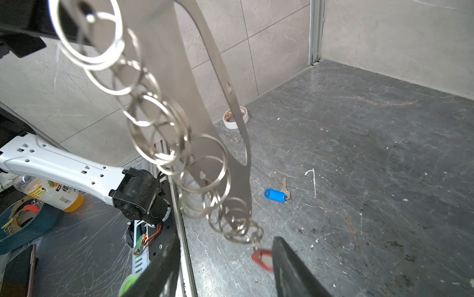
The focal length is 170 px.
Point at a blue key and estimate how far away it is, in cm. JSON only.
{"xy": [274, 195], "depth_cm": 37.7}
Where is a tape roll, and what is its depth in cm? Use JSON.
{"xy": [231, 125], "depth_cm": 58.0}
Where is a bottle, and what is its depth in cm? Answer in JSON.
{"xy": [55, 194], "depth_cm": 51.9}
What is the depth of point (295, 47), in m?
0.686
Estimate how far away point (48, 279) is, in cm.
43.0
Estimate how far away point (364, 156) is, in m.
0.370
